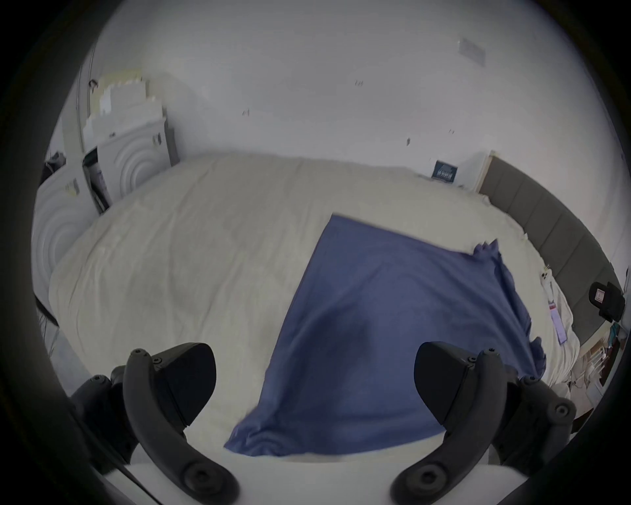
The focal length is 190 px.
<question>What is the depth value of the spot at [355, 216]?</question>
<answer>49.3 cm</answer>
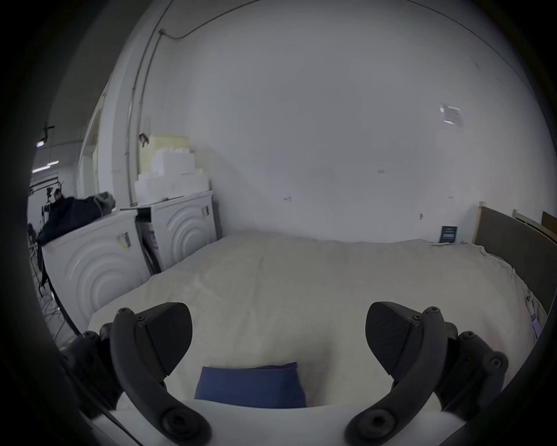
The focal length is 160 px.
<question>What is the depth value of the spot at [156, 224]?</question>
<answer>75.6 cm</answer>
